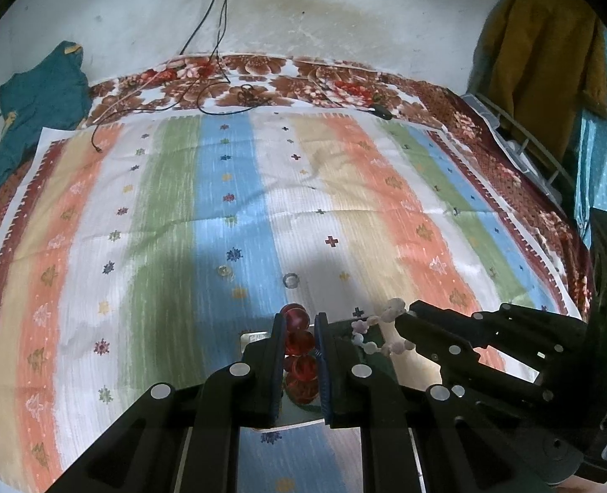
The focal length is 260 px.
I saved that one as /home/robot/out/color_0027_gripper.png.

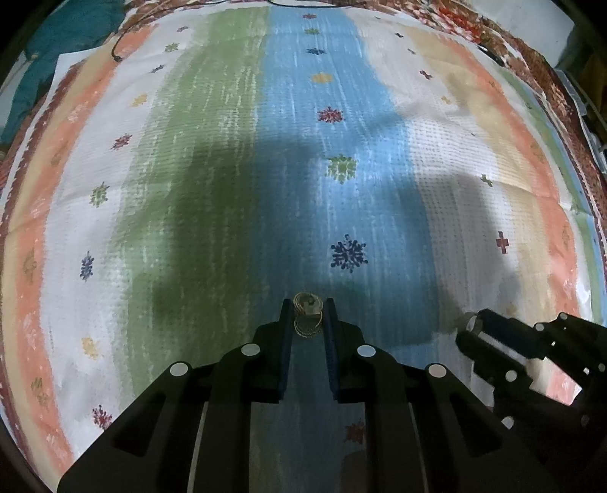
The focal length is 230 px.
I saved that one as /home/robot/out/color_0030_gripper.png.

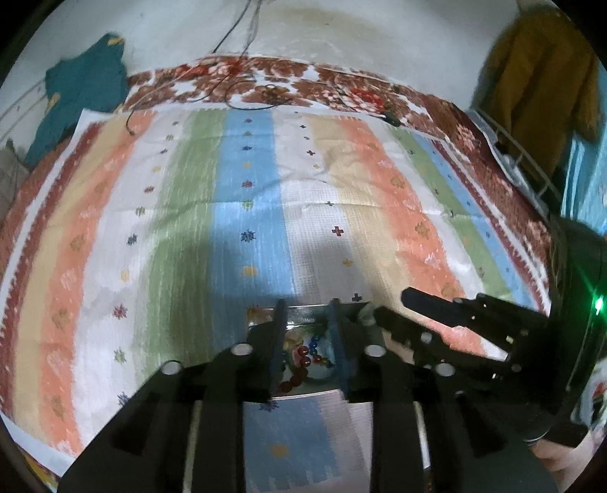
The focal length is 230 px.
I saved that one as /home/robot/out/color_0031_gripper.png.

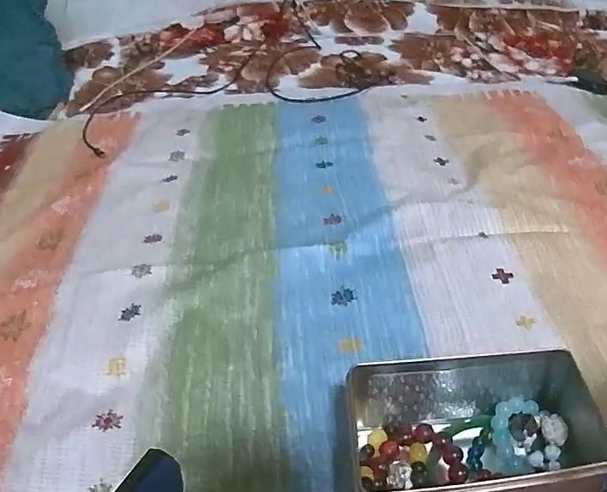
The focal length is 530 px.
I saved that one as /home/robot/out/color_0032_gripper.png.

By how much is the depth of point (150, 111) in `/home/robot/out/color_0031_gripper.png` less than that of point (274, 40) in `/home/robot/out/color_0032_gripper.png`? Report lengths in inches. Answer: 20.4 inches
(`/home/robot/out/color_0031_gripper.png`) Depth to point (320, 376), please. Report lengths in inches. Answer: 10.0 inches
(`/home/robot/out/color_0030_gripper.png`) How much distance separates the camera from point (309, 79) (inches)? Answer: 6.9 inches
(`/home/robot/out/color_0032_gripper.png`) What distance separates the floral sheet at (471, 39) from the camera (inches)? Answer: 37.4 inches
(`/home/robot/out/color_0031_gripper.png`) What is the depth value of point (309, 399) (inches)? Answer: 9.1 inches
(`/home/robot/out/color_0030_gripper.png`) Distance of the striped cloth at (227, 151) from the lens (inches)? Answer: 5.8 inches
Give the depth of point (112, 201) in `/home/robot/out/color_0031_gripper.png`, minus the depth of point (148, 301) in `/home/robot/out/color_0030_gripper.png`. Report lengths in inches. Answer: 7.7 inches
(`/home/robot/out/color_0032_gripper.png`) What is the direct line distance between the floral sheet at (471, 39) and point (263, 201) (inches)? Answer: 25.0 inches
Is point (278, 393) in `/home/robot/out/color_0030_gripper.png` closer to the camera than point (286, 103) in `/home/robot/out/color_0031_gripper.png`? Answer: yes
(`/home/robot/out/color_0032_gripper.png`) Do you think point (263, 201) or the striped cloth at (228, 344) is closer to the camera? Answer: the striped cloth at (228, 344)
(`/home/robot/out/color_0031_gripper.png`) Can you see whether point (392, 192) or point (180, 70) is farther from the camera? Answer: point (180, 70)
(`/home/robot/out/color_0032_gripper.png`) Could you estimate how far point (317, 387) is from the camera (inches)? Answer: 14.7 inches
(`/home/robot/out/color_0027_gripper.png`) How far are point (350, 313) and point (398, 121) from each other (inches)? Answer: 28.5 inches
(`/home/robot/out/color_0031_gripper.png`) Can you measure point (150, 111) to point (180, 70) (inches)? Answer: 11.5 inches
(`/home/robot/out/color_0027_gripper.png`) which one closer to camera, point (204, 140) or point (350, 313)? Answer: point (350, 313)
